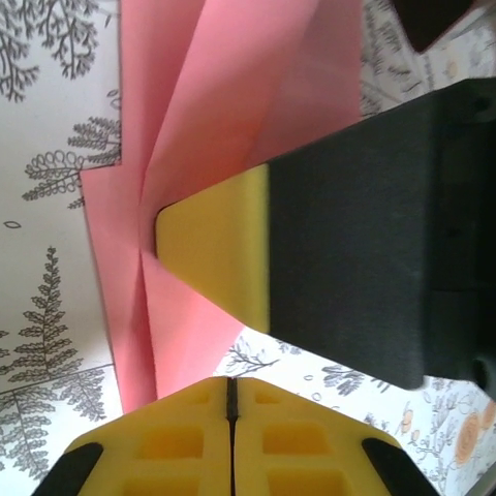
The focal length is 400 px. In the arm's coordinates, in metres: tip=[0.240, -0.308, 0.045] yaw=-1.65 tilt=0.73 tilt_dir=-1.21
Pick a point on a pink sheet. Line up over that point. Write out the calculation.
Pink sheet: at (234, 82)
Going straight down, the gripper lands at: (162, 353)
Offset right in the image ≈ 0.025 m
Offset up in the image ≈ 0.077 m
Image right, in the arm's axes = (cos(yaw), sin(yaw)) = (cos(-1.65), sin(-1.65)) = (-0.079, -0.997)
Image up, in the arm's axes = (-sin(yaw), cos(yaw)) = (0.997, -0.079)
Move = offset right * image right + offset up * image up = 0.025 * (-0.079, -0.997) + 0.077 * (0.997, -0.079) = (0.075, -0.031) m
Target = tip + move = (0.240, -0.308) + (0.075, -0.031) = (0.315, -0.339) m
Length of the move = sqrt(0.075^2 + (-0.031)^2) = 0.081 m
Lined up to begin with (within 0.02 m)? 0.081 >= 0.02, so no
